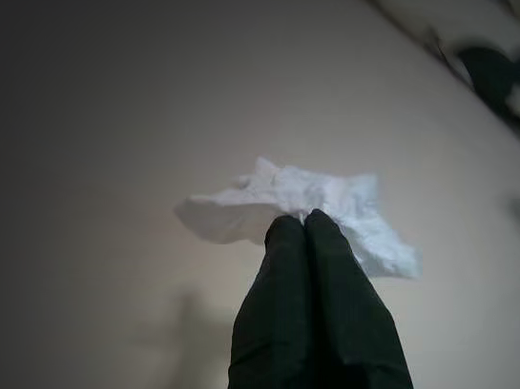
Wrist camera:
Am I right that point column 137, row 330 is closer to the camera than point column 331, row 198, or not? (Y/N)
N
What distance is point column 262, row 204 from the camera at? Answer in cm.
11.6
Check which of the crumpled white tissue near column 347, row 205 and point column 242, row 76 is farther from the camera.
point column 242, row 76
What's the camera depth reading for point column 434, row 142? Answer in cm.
37.7
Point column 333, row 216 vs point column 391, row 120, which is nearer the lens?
point column 333, row 216
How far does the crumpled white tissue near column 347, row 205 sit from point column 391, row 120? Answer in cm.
30.7
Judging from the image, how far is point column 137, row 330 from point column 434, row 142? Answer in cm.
31.5
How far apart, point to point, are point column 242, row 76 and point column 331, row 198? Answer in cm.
32.3
